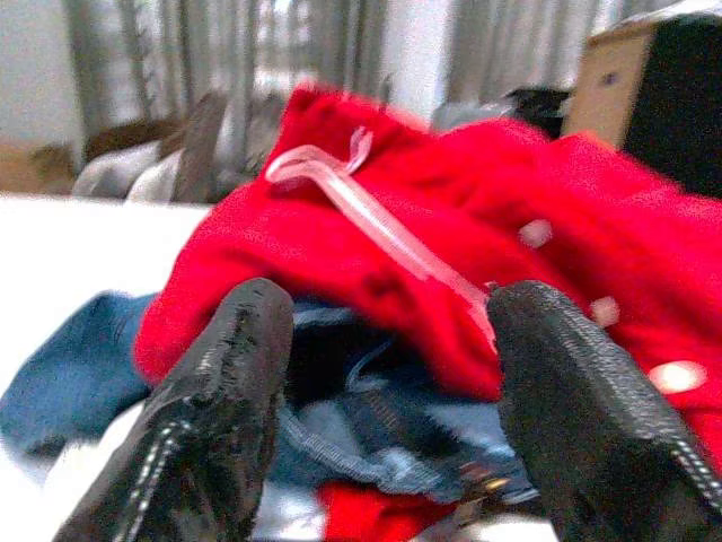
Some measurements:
<question>Tell me the distance from the camera to the surface at [419, 470].
A: 33.6 centimetres
B: 16.5 centimetres</question>
<answer>B</answer>
<question>Depth-wise, the surface at [503, 130] or the surface at [632, 314]: which comes first?
A: the surface at [632, 314]
B: the surface at [503, 130]</question>
<answer>A</answer>
<question>Guess how far the surface at [613, 418] is from the lens.
A: 0.8 centimetres
B: 6.0 centimetres
C: 3.1 centimetres
D: 1.6 centimetres</question>
<answer>B</answer>
<question>For the surface at [639, 81] and the surface at [686, 252], which is farther from the camera?
A: the surface at [639, 81]
B: the surface at [686, 252]</question>
<answer>A</answer>
<question>distance from camera to the surface at [568, 398]?
A: 1.9 centimetres
B: 3.6 centimetres
C: 12.1 centimetres
D: 6.6 centimetres</question>
<answer>D</answer>
<question>Report the point-to-point distance between the surface at [632, 314] and the surface at [686, 252].
A: 1.5 centimetres
B: 3.1 centimetres</question>
<answer>B</answer>
<question>Measure the surface at [639, 81] to the surface at [613, 418], straight line.
A: 202.8 centimetres
B: 98.4 centimetres
C: 47.7 centimetres</question>
<answer>B</answer>
